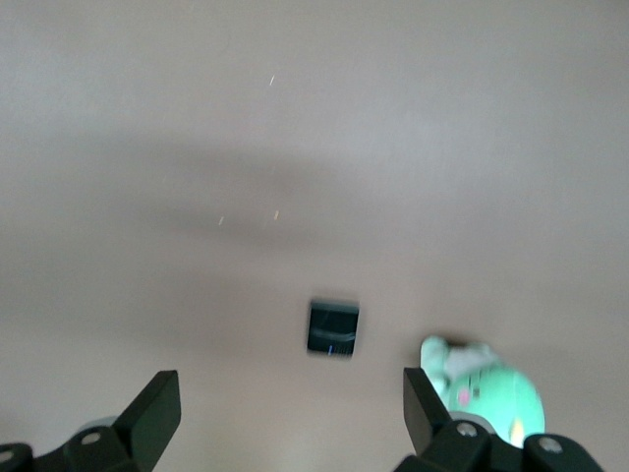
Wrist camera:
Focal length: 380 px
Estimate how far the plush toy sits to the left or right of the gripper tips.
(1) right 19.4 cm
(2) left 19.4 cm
1
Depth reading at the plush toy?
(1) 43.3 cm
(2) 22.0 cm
1
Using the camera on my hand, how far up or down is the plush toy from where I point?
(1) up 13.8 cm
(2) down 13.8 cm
2
